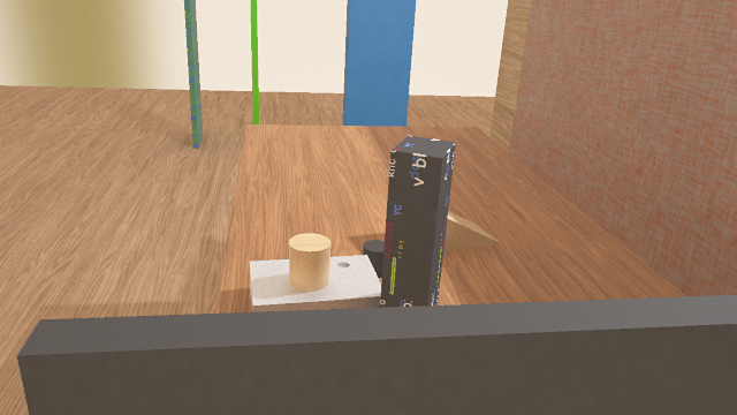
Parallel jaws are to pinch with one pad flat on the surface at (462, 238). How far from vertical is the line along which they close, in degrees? approx. 90 degrees
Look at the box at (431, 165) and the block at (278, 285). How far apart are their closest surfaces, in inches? approx. 0.2 inches
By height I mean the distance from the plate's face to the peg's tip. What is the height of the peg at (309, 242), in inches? approx. 2.0 inches
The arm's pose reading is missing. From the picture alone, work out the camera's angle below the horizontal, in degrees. approx. 22 degrees
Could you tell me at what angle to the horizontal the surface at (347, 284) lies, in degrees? approx. 0 degrees
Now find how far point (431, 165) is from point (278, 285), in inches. approx. 9.6 inches
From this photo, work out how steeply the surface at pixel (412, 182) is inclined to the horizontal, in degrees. approx. 90 degrees
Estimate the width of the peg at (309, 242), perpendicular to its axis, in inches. approx. 1.9 inches
